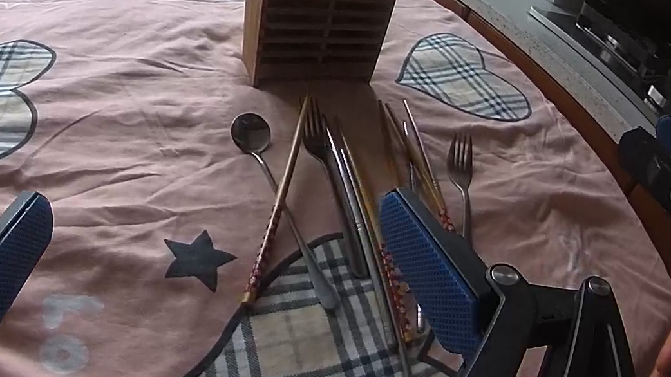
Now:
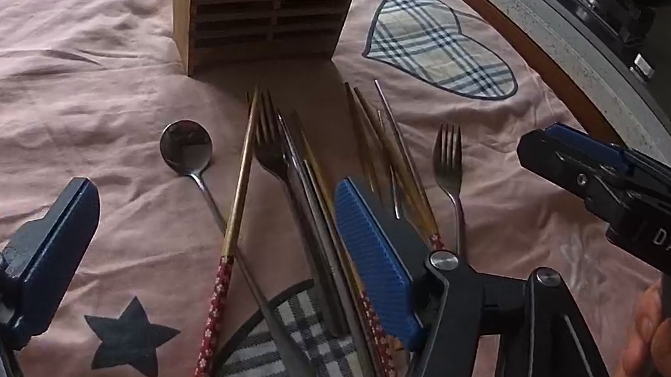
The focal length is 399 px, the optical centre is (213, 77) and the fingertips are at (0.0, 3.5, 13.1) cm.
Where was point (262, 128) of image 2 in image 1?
[309, 126]
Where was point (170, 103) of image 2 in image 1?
[239, 104]
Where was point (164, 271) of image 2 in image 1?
[228, 215]
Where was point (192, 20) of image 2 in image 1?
[259, 41]
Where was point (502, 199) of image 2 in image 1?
[505, 193]
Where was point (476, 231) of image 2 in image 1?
[480, 216]
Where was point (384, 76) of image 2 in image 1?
[412, 98]
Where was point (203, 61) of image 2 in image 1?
[266, 75]
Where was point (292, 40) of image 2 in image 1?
[337, 65]
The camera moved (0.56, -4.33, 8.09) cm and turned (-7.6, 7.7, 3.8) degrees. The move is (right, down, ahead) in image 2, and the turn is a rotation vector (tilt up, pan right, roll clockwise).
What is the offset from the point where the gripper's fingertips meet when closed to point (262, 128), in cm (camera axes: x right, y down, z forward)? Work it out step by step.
In image 1: (309, 126)
Lens distortion: small
With the camera's turn undone = (309, 126) rotated by (7.6, -7.7, -3.8) degrees = (254, 68)
Shift in y = 68 − 128 = -60 px
Pixels from centre = 68 − 77 = -9 px
Depth = (focal length × move down − pixels from centre × move ahead) / shift = (399 × (-4.33) − (-9) × 8.09) / (-60) = (-1727.67 − (-72.81)) / (-60) = -1654.86 / (-60) = 27.6 cm
Right of the camera = (x − centre x) × depth / focal length = (262 − 213) × 27.6 / 399 = 3.4 cm
Down from the camera = (y − centre y) × depth / focal length = (128 − 77) × 27.6 / 399 = 3.5 cm
From the fingertips = (right, down, depth) − fingertips = (3.4, 3.5, 27.6) − (0.0, 3.5, 13.1) = (3.4, 0.0, 14.5) cm
Would the fingertips close on that exact spot? no
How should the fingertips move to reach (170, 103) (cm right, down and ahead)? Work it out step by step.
In image 1: (239, 104)
Lens distortion: small
With the camera's turn undone = (239, 104) rotated by (7.6, -7.7, -3.8) degrees = (185, 51)
Shift in y = 51 − 103 = -52 px
Pixels from centre = 51 − 77 = -26 px
Depth = (focal length × move down − pixels from centre × move ahead) / shift = (399 × (-4.33) − (-26) × 8.09) / (-52) = (-1727.67 − (-210.34)) / (-52) = -1517.33 / (-52) = 29.2 cm
Right of the camera = (x − centre x) × depth / focal length = (170 − 213) × 29.2 / 399 = -3.1 cm
Down from the camera = (y − centre y) × depth / focal length = (103 − 77) × 29.2 / 399 = 1.9 cm
From the fingertips = (right, down, depth) − fingertips = (-3.1, 1.9, 29.2) − (0.0, 3.5, 13.1) = (-3.1, -1.6, 16.1) cm
Would the fingertips close on that exact spot? no
